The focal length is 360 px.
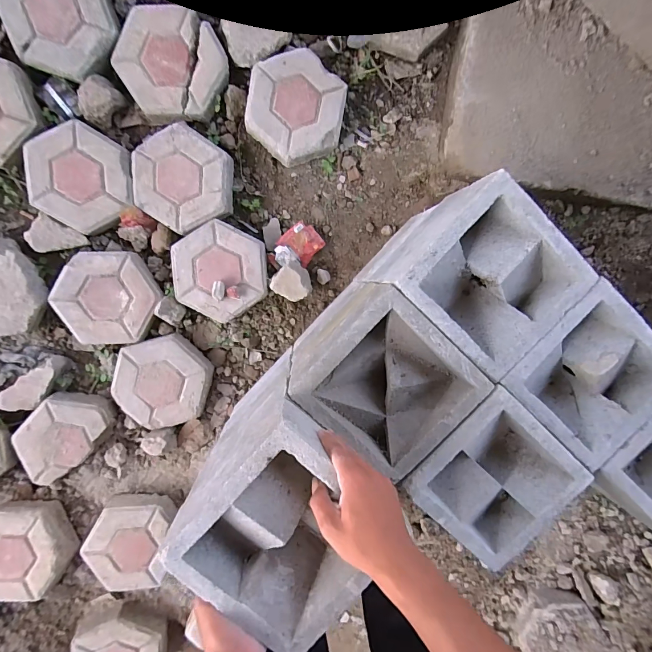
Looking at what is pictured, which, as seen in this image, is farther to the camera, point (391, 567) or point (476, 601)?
point (476, 601)

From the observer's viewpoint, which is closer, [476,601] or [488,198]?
[488,198]

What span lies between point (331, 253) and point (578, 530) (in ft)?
3.271

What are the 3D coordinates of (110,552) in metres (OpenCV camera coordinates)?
(-0.477, 0.501, 0.800)

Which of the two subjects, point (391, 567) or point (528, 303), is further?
point (528, 303)

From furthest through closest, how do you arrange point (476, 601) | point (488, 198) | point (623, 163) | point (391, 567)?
1. point (476, 601)
2. point (623, 163)
3. point (488, 198)
4. point (391, 567)

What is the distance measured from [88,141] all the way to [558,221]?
1043 mm

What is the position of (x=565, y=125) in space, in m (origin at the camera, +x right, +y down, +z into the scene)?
(0.483, -0.404, 0.729)

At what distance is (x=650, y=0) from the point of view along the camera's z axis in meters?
0.612

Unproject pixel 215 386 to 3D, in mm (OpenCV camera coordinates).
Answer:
(-265, 144, 866)

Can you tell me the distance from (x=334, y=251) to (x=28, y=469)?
2.695ft

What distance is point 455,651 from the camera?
28.4 centimetres

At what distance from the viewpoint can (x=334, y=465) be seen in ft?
1.270

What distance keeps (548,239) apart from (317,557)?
0.501 meters

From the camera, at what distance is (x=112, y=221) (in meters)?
0.785

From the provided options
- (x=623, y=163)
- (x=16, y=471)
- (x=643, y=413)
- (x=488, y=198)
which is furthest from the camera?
(x=16, y=471)

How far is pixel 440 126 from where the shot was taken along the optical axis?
80.1 cm

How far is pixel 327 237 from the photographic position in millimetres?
839

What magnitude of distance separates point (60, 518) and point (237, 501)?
694 millimetres

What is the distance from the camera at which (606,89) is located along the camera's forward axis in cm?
71.7

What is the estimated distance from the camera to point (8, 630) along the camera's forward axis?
84.0cm

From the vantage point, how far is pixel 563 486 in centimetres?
51.5

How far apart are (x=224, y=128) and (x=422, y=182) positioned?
0.454 m
